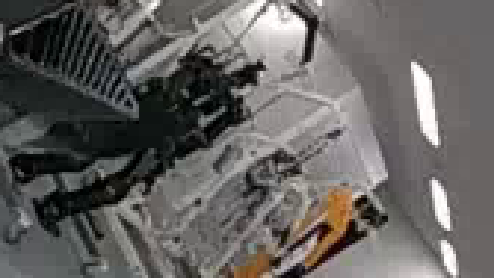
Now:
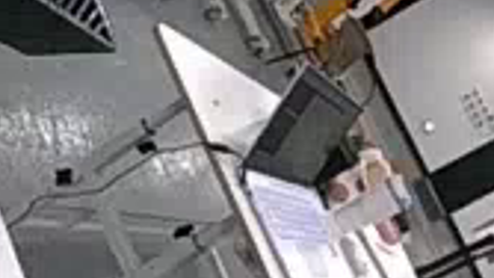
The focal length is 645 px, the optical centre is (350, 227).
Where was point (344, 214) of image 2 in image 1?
out of view
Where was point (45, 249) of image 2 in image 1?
out of view
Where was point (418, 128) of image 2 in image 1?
out of view
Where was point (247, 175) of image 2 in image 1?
out of view
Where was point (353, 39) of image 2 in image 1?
out of view
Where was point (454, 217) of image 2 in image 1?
out of view
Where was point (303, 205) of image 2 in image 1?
out of view
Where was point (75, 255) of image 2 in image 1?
out of view
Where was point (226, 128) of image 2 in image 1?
out of view
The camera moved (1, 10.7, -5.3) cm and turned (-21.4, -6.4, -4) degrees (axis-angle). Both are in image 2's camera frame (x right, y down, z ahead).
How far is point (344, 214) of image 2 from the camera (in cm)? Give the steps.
Match in image 1: out of view, so can't triangulate
Depth by eye ≈ 163.5 cm
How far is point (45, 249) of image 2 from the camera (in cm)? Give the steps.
Match in image 1: out of view, so can't triangulate
Depth by eye ≈ 172.2 cm
